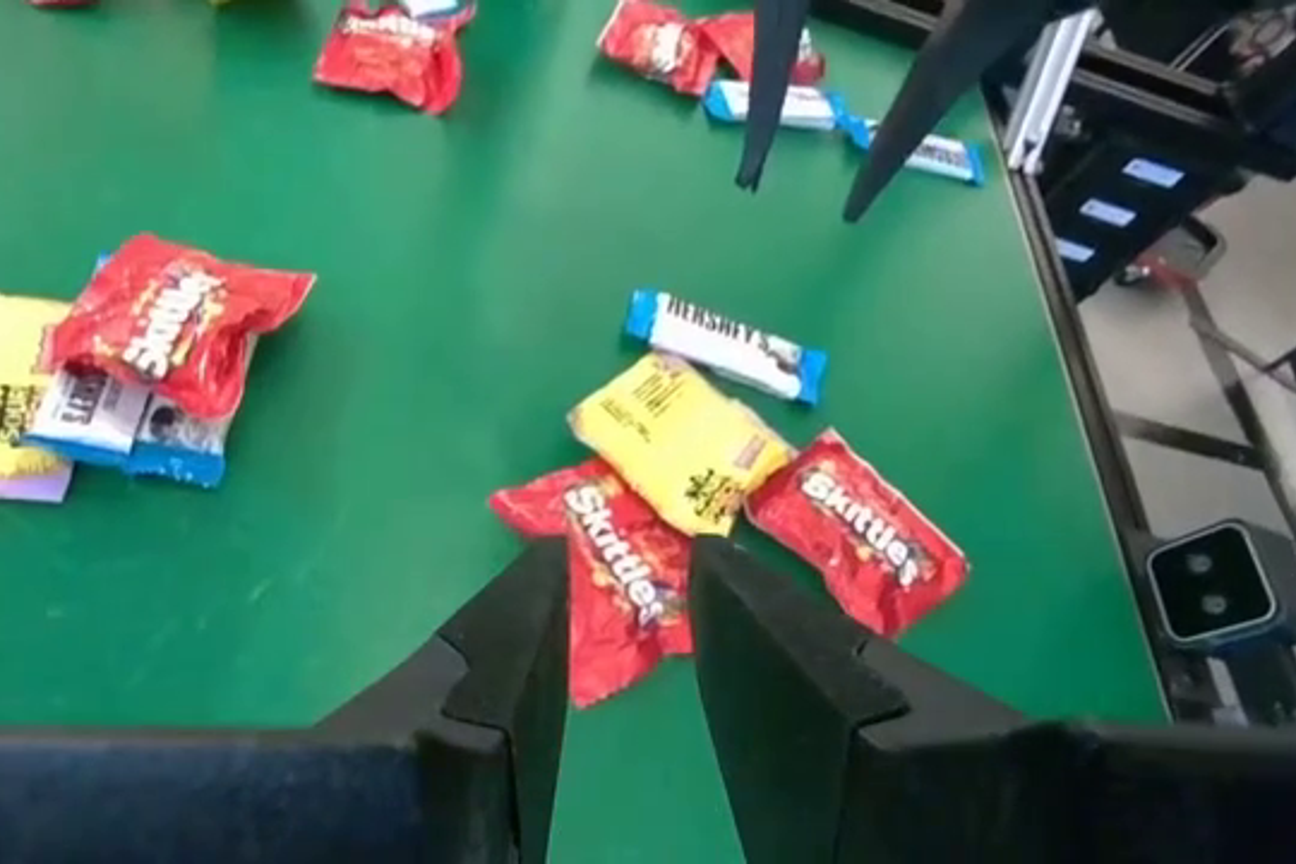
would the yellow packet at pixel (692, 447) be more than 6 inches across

no

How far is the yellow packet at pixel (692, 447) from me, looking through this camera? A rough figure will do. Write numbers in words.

thirteen inches

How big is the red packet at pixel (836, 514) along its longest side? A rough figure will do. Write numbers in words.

three inches

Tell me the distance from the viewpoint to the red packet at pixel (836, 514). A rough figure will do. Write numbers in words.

thirteen inches

